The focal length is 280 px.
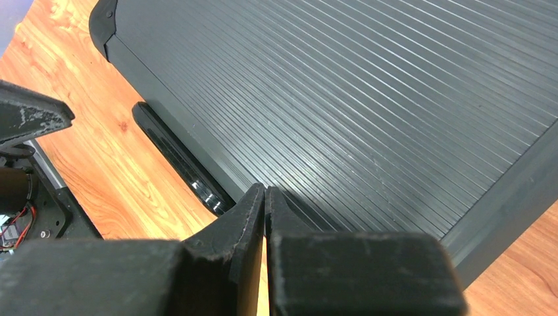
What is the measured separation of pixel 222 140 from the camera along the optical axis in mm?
171

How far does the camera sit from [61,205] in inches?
14.29

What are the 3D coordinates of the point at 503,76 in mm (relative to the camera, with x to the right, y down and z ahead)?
(100, -35, 123)

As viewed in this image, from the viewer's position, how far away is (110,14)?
0.23 meters

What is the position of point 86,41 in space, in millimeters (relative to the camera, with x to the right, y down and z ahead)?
(-276, -168, 407)

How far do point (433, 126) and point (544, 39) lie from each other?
5.5 cm

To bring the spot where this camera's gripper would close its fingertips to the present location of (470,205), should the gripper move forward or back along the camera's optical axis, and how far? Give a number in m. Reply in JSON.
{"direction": "back", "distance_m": 0.031}

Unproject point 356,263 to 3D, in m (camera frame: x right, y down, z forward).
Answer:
(0.009, 0.012, 0.032)

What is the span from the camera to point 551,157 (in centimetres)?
11.2

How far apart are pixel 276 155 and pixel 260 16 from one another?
0.295 ft

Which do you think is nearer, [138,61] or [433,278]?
[433,278]

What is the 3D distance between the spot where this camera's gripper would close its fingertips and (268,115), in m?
0.04

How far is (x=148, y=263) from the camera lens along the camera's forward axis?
0.03 metres

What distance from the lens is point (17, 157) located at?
40.7cm

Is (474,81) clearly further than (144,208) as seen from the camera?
No

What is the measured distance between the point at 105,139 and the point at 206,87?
0.25 meters

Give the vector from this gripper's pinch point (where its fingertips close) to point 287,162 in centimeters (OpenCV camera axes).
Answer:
(1.2, -1.4, 0.4)

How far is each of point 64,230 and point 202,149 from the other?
0.30 metres

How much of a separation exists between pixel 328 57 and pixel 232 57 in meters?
0.06

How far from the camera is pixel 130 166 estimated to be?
33.4cm

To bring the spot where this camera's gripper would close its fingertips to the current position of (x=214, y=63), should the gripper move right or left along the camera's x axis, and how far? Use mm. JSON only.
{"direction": "left", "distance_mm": 34}

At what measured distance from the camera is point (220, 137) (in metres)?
0.17

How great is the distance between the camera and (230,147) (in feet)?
0.55

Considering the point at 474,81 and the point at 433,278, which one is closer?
the point at 433,278

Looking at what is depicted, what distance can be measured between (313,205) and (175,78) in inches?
5.04

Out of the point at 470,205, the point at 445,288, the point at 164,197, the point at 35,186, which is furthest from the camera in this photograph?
the point at 35,186

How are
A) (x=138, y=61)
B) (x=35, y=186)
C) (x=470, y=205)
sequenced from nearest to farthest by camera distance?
1. (x=470, y=205)
2. (x=138, y=61)
3. (x=35, y=186)
